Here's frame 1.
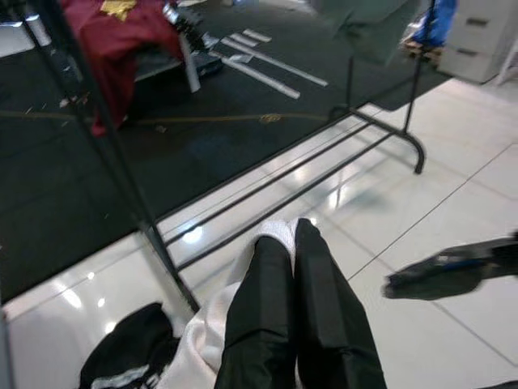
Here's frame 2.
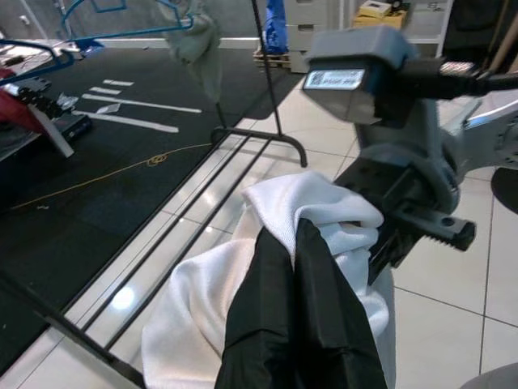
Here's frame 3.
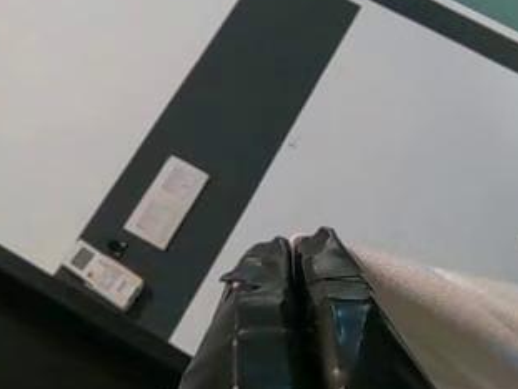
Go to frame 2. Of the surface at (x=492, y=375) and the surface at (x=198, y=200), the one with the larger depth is the surface at (x=198, y=200).
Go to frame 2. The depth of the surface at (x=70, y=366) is 91.7 cm.
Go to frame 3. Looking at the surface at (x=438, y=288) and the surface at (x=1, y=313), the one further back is the surface at (x=1, y=313).
